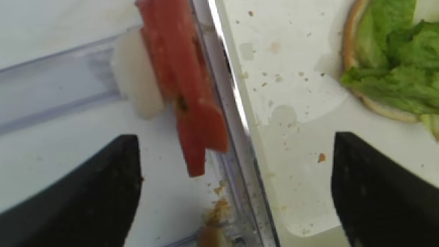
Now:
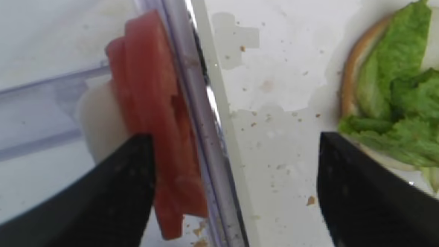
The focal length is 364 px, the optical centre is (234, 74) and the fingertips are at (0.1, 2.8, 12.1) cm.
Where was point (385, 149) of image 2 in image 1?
[385, 96]
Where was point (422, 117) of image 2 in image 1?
[418, 66]
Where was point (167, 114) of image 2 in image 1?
[190, 48]
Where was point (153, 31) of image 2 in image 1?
out of view
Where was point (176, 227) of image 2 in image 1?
[200, 161]
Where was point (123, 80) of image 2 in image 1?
[152, 24]
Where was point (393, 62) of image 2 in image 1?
[388, 16]
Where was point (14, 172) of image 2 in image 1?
[51, 134]
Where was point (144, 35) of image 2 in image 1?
out of view
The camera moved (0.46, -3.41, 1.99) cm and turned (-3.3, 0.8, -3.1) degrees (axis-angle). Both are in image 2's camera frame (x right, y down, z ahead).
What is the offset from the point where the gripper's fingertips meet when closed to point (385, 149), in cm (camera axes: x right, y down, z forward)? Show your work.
Same point in image 1: (385, 96)
Lens distortion: small
Without the rotation = (385, 96) rotated by (3.3, -0.8, 3.1) degrees = (378, 83)
Shift in y = 83 - 149 = -66 px
Pixels from centre = 83 - 74 = 9 px
Depth = (focal length · move down - pixels from centre · move ahead) / shift = (364 · (-3.41) - 9 · 1.99) / (-66) = (-1241.24 - 17.91) / (-66) = -1259.15 / (-66) = 19.1 cm
Right of the camera = (x - centre x) · depth / focal length = (385 - 234) · 19.1 / 364 = 7.9 cm
Down from the camera = (y - centre y) · depth / focal length = (149 - 74) · 19.1 / 364 = 3.9 cm
From the fingertips = (right, down, depth) - fingertips = (7.9, 3.9, 19.1) - (0.1, 2.8, 12.1) = (7.8, 1.1, 7.0) cm
Is that point where the fingertips would close? no
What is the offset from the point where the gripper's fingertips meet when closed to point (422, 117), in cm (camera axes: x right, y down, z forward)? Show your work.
Same point in image 1: (418, 66)
Lens distortion: small
Without the rotation = (418, 66) rotated by (3.3, -0.8, 3.1) degrees = (413, 55)
Shift in y = 55 - 117 = -62 px
Pixels from centre = 55 - 74 = -19 px
Depth = (focal length · move down - pixels from centre · move ahead) / shift = (364 · (-3.41) - (-19) · 1.99) / (-62) = (-1241.24 - (-37.81)) / (-62) = -1203.43 / (-62) = 19.4 cm
Right of the camera ≈ 9.9 cm
Down from the camera ≈ 2.2 cm
From the fingertips = (right, down, depth) - fingertips = (9.9, 2.2, 19.4) - (0.1, 2.8, 12.1) = (9.8, -0.6, 7.3) cm
Is that point where the fingertips would close? no
